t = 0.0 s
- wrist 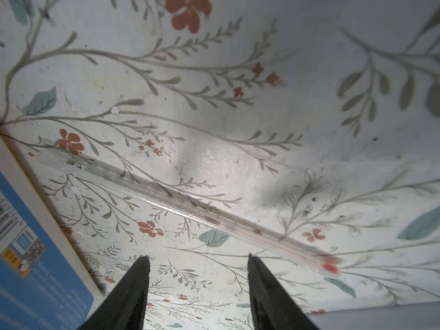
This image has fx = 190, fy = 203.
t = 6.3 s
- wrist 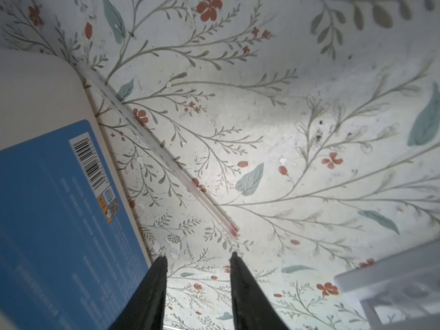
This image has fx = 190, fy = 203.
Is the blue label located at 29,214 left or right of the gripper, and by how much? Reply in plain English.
Close to 93 millimeters left.

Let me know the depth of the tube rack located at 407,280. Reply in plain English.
The tube rack located at 407,280 sits about 143 millimeters away.

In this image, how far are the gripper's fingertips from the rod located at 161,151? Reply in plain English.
About 99 millimeters straight-line.

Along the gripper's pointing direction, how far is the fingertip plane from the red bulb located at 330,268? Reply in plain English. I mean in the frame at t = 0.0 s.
19 millimeters along the approach axis.

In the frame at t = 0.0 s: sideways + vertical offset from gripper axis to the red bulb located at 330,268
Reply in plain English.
92 millimeters right and 31 millimeters down, then it's aligned.

